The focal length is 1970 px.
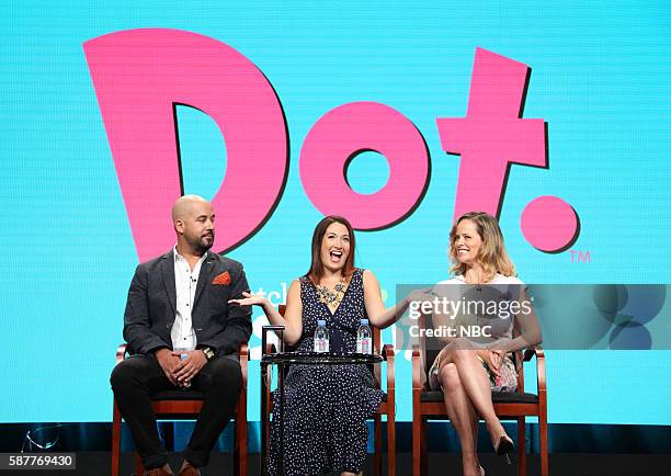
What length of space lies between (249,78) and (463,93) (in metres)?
1.20

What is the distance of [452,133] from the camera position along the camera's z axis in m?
11.0

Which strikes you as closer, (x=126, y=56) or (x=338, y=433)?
(x=338, y=433)

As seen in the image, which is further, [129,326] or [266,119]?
[266,119]

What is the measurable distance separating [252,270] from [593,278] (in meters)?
1.90

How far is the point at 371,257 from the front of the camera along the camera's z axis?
11.0 m

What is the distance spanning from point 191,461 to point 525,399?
4.93ft

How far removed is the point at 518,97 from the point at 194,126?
1820 mm

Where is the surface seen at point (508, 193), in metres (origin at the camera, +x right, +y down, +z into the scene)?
(0.97, -0.25, 10.98)

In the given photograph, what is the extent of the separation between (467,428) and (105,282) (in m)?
3.13

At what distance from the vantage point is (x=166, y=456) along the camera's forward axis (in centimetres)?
850

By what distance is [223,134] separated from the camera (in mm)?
11055

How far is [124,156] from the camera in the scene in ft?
36.2

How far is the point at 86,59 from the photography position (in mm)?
11047

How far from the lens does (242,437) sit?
28.7ft

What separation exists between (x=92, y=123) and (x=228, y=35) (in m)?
0.91

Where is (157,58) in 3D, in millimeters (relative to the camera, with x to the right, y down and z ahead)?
(-1000, -1006, 11031)

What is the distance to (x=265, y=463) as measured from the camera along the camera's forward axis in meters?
8.77

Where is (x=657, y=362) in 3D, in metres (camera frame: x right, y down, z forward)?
(1.79, 0.69, 10.94)

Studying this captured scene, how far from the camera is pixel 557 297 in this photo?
10.9 meters

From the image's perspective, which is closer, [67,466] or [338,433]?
[338,433]
